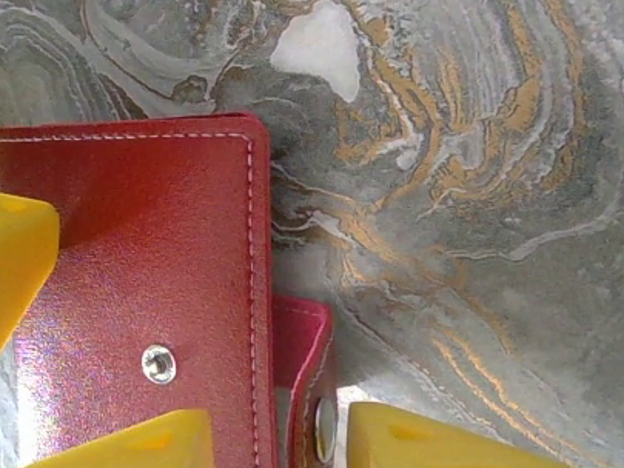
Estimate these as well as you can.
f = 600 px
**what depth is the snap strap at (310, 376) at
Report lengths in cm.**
The snap strap at (310, 376) appears at a camera distance of 12.3 cm.

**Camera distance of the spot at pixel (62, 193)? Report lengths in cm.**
The estimated depth of the spot at pixel (62, 193) from the camera is 13.2 cm.

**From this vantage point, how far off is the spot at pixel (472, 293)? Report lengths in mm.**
The camera is separated from the spot at pixel (472, 293) by 120 mm.

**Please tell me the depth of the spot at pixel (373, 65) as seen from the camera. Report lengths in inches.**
The distance from the camera to the spot at pixel (373, 65) is 4.7 in.

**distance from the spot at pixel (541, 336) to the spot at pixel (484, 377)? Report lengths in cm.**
In the real scene, the spot at pixel (541, 336) and the spot at pixel (484, 377) are separated by 1.4 cm, point to point.

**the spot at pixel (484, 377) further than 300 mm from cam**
no

